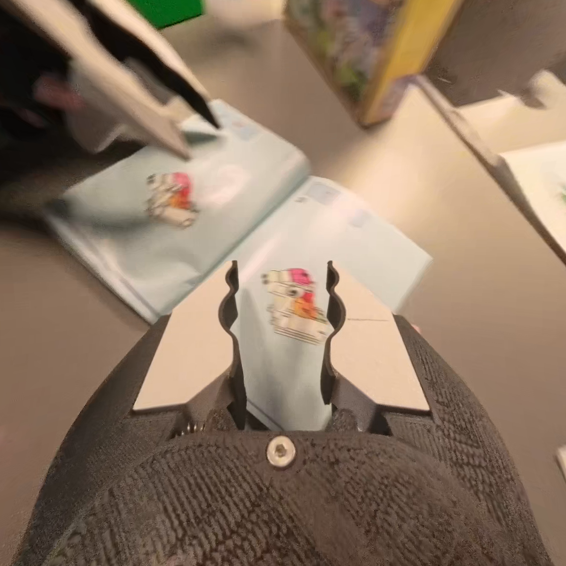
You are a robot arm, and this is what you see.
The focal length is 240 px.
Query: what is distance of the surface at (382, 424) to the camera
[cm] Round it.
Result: The surface at (382, 424) sits about 6 cm away.
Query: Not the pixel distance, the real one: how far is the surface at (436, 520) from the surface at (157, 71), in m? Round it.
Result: Straight line: 0.26 m.
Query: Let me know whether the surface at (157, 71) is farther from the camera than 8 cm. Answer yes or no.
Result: yes
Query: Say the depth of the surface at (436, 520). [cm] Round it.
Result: The depth is 4 cm.
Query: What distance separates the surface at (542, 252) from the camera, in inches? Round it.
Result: Close to 8 in.
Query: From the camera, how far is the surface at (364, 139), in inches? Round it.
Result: I'd estimate 9 in.
